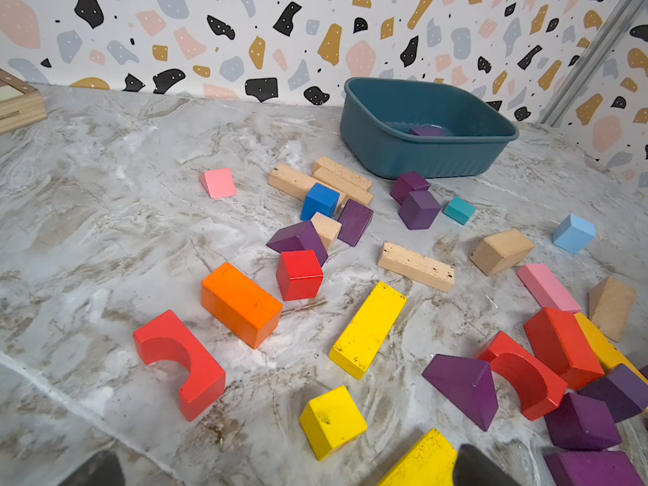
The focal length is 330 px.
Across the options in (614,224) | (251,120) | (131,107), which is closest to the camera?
(131,107)

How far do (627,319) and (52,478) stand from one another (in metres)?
0.530

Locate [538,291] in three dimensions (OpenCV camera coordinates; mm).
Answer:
(220, 50, 370)

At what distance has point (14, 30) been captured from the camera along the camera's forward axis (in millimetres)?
403

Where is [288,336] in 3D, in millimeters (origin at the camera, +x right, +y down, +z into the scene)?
(-29, 69, 251)

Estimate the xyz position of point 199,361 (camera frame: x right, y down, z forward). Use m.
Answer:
(-0.075, 0.067, 0.188)

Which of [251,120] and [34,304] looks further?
[251,120]

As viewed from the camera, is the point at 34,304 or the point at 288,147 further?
the point at 288,147

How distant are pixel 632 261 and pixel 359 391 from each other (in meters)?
0.456

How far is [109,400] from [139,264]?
0.346 ft

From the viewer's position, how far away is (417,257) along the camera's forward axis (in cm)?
34.2

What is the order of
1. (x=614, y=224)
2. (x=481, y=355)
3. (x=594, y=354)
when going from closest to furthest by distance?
(x=481, y=355) → (x=594, y=354) → (x=614, y=224)

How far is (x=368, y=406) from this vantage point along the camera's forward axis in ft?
0.763

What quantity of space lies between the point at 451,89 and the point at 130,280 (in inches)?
22.12

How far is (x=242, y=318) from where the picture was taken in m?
0.223

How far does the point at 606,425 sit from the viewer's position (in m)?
0.247

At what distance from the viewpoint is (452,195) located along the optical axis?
0.480m

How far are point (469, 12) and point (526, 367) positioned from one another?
0.586 m

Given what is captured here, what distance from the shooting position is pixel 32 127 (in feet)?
1.092

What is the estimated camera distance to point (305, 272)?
26.5 centimetres

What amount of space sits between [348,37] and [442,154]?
26.1cm

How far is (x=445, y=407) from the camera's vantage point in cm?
25.1

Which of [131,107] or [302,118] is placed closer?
[131,107]
